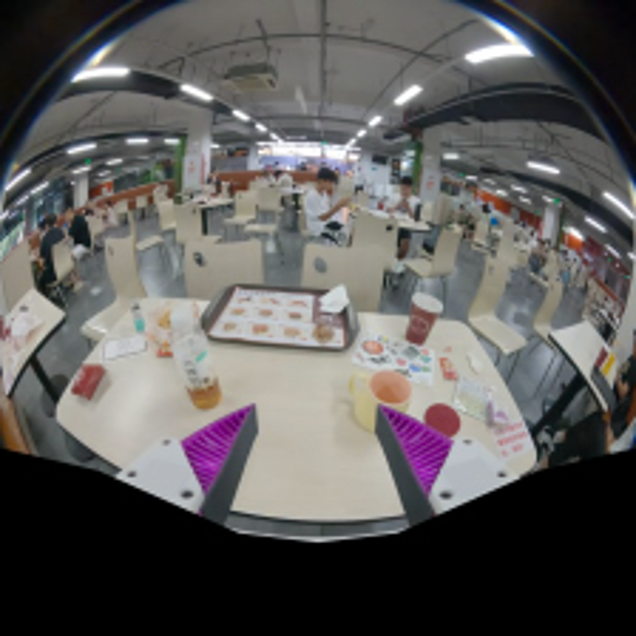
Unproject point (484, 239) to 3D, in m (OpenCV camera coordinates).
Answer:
(3.343, -1.560, 4.003)

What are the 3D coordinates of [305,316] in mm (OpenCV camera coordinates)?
(-38, -2, 710)

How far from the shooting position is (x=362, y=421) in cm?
41.5

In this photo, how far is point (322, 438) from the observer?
403 millimetres

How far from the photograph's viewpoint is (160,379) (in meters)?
0.468

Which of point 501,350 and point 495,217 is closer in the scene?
point 501,350

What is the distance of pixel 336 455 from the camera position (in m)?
0.375

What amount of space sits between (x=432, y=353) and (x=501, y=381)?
0.754 feet

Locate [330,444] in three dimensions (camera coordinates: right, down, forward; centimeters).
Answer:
(2.2, 22.2, 39.4)

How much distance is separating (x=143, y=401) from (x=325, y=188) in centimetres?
256.5

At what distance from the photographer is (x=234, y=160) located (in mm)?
8228

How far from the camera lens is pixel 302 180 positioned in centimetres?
589.2

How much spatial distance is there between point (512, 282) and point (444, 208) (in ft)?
11.308

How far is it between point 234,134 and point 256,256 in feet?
33.852

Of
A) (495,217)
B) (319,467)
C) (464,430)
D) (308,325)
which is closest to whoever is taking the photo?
(319,467)

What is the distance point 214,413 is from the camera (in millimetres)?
423

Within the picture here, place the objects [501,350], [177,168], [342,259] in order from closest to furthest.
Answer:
[342,259]
[501,350]
[177,168]

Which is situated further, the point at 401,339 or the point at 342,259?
the point at 342,259

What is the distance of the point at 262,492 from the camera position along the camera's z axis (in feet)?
0.997

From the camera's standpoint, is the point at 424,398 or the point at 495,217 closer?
the point at 424,398

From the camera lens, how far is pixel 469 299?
9.597 ft

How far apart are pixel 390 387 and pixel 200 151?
8.311 metres

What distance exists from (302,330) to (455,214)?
739.9cm
